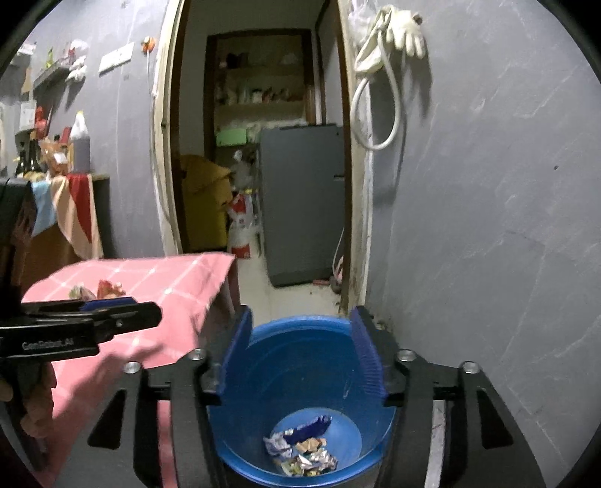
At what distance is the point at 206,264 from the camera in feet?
1.303

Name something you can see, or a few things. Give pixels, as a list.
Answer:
- blue bin (240,443)

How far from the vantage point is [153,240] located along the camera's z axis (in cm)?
73.1

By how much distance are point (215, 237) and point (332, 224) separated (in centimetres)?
94.7

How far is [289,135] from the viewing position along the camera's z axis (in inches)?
39.68

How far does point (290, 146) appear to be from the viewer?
102.7 cm

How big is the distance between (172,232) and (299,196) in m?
0.627

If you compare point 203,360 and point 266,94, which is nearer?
point 203,360

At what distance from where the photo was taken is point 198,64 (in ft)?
4.616

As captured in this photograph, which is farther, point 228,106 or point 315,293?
point 228,106

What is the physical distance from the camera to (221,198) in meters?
1.595

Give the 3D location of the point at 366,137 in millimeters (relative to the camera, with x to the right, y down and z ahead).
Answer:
(238, -391, 711)

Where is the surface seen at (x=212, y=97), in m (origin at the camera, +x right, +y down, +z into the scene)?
(-0.737, -1.314, 1.563)

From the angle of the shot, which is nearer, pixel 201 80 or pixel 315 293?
pixel 315 293

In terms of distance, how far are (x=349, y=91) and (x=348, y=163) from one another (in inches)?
11.35

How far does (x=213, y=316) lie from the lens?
0.319 m

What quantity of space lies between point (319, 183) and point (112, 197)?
3.091 ft

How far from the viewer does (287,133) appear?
1002 millimetres
